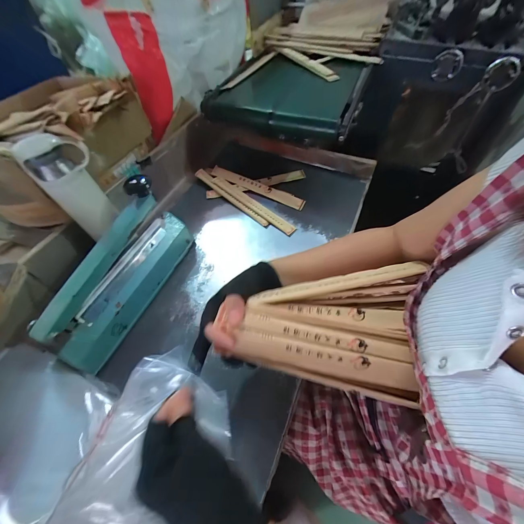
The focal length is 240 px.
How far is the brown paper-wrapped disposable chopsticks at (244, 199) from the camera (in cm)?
62.8
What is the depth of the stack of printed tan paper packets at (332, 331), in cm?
31.1
